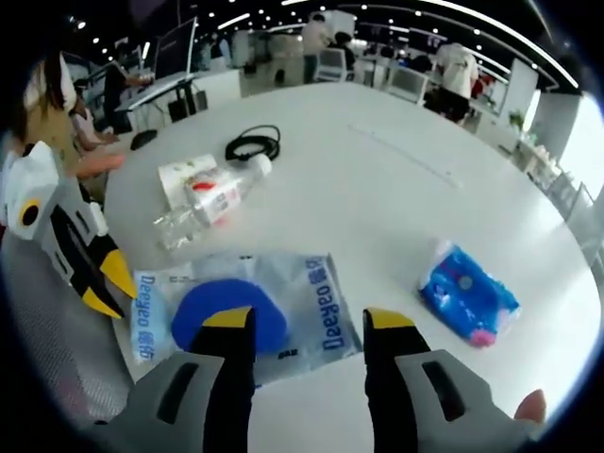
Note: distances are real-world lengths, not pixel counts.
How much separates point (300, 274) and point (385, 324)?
103mm

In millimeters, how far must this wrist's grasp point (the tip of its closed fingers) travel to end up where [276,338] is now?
54

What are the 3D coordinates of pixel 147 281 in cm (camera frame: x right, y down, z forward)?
(-16.7, 6.3, 15.6)

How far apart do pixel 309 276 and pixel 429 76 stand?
105.63 inches

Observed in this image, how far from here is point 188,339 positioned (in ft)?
0.440

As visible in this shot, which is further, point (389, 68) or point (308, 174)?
point (389, 68)

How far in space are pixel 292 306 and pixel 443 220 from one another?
24.7cm

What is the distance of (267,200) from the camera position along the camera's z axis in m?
0.266

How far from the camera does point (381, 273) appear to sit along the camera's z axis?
0.651 feet

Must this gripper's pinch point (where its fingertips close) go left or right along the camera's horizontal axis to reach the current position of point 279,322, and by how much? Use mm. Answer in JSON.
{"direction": "left", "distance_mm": 33}

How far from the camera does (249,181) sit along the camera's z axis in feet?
0.830

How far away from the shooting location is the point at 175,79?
442mm

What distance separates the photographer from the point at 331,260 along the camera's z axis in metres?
0.183

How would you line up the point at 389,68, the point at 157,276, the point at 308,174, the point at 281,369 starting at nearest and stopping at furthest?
the point at 281,369, the point at 157,276, the point at 308,174, the point at 389,68

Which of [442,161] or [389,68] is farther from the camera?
[389,68]

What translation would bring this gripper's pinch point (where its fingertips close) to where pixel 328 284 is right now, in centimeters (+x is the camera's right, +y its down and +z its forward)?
(0.8, -0.2, 3.8)

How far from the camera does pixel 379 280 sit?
0.193 meters

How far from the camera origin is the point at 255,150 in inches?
13.87

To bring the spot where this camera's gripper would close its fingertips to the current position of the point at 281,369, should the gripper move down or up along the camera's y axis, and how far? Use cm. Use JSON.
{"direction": "down", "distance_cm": 5.8}

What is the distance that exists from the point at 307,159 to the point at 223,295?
25.5 cm

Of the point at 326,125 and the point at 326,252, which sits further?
the point at 326,125

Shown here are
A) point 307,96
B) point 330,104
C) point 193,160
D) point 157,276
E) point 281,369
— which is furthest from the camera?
point 307,96

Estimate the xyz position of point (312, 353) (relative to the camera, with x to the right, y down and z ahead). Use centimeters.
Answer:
(0.5, 10.1, 13.0)

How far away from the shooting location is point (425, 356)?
5.7 cm

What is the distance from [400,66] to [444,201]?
229.9cm

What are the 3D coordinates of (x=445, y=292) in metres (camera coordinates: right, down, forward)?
(0.149, 0.074, 0.166)

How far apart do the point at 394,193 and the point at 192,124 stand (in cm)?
57.9
